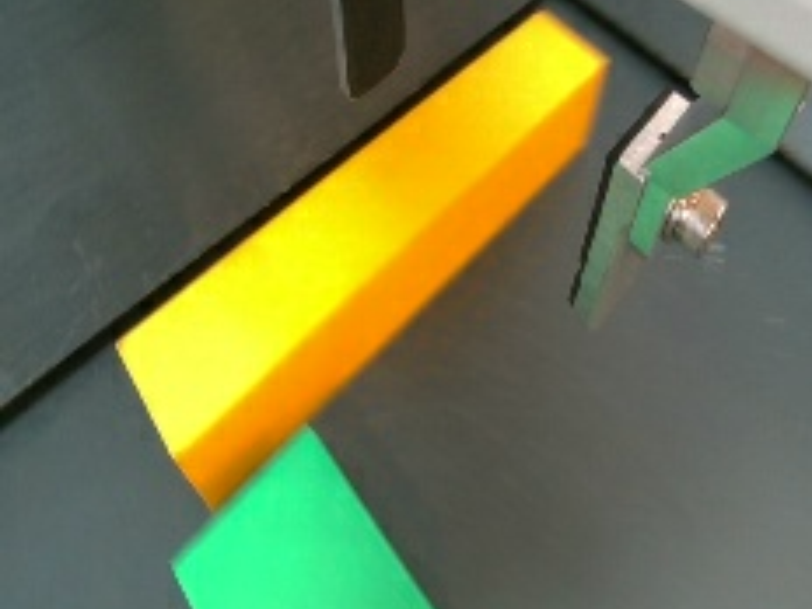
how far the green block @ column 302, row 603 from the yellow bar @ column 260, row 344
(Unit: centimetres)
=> 5.8
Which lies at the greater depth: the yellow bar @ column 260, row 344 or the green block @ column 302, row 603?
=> yellow bar
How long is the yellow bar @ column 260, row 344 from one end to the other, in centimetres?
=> 19.8
